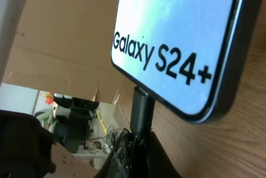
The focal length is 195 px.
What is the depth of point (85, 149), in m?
3.378
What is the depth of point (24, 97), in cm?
311.6
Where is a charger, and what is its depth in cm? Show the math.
Position in the image: (142, 109)
Endpoints: (138, 139), (145, 92)
Span in pixels = sqrt((145 - 138)^2 + (139 - 92)^2) = 48 px
Physical span: about 2.0 cm
Distance = focal length * physical span / span in pixels = 195 * 2.0 / 48 = 8.1 cm
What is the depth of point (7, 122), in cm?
24.7
